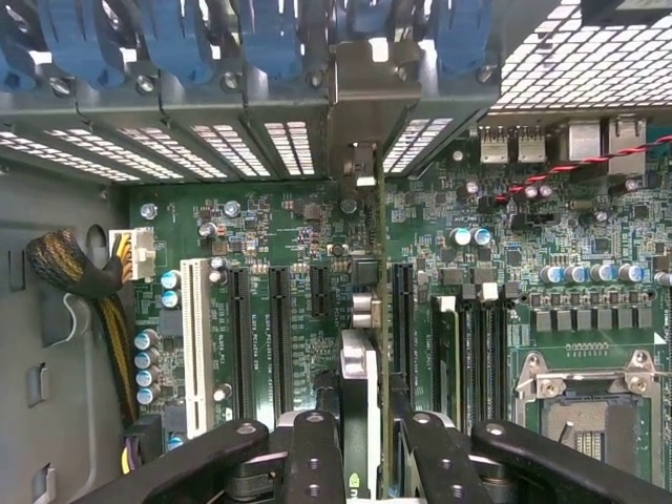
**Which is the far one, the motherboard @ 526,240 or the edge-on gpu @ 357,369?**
The motherboard.

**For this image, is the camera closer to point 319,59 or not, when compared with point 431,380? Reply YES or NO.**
YES.

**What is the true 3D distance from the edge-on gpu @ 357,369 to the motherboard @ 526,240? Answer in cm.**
12.6 cm.

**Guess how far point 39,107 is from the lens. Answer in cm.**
9.9 cm.

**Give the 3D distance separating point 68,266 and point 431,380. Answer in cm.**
16.8 cm.

